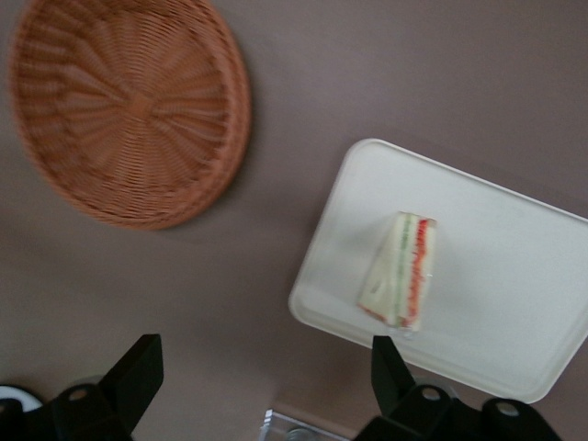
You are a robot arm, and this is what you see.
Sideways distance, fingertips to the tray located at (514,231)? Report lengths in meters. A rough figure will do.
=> 0.29 to the right
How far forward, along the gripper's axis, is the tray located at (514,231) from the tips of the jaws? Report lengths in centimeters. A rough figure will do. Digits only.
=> 28
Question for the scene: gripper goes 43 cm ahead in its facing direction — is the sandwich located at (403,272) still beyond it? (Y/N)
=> N
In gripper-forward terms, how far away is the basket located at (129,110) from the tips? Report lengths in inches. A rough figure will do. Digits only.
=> 12
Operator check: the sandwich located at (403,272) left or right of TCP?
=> right
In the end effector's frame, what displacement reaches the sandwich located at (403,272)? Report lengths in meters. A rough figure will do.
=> 0.14 to the right; 0.05 down; 0.27 forward
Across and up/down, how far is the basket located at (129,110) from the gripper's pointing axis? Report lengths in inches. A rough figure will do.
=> 8 to the left; 6 up
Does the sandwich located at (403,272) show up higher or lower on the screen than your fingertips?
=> higher
